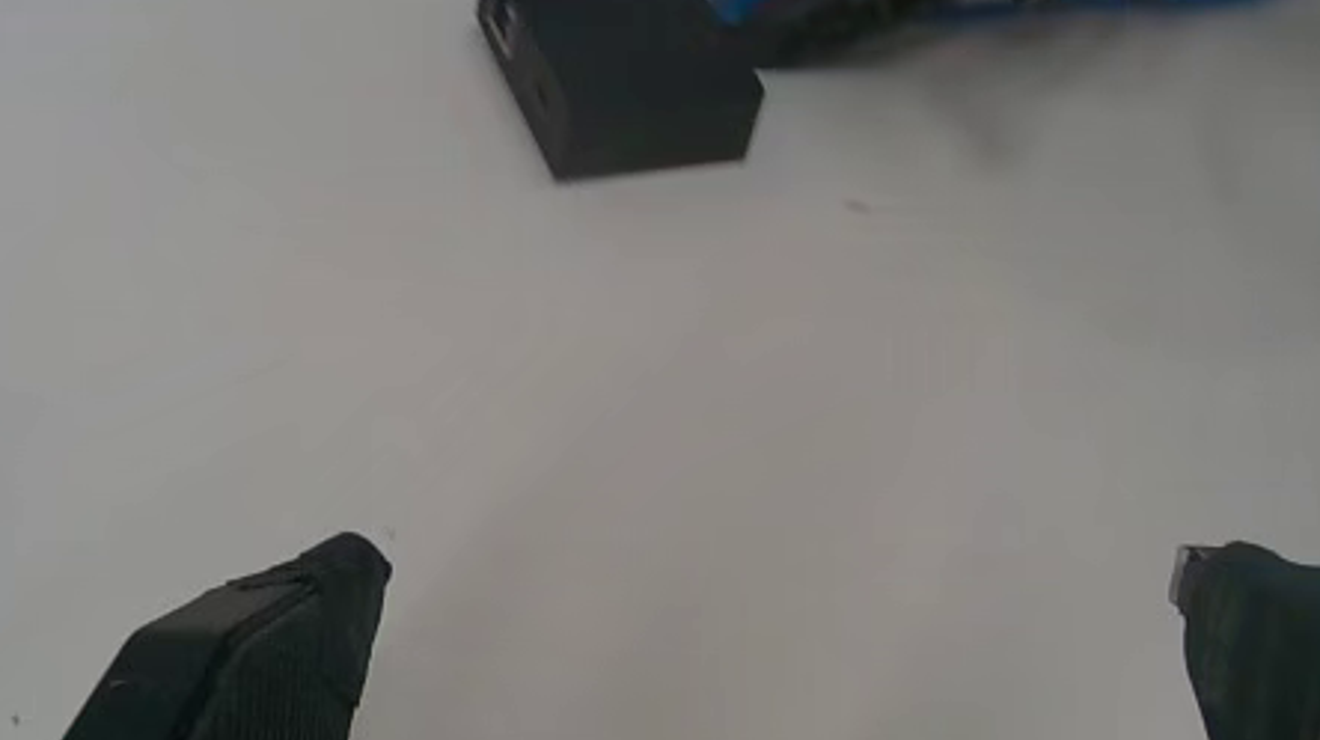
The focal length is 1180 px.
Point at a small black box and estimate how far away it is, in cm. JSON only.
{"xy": [616, 60], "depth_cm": 23.7}
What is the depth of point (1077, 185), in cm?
26.6
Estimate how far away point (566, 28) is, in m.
0.241
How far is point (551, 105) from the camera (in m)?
0.233
